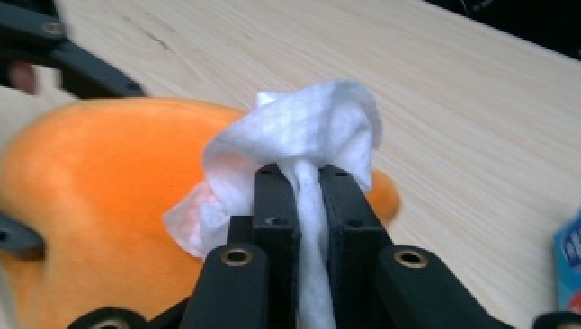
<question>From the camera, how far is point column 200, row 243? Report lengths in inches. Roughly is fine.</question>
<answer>4 in</answer>
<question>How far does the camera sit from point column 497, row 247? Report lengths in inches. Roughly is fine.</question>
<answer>10 in</answer>
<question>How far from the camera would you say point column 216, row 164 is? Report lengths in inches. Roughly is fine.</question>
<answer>4 in</answer>
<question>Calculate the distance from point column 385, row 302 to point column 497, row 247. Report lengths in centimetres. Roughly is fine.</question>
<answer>21 cm</answer>
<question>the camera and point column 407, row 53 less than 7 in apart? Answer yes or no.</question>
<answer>no</answer>
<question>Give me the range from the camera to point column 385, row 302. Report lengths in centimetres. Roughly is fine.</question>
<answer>6 cm</answer>
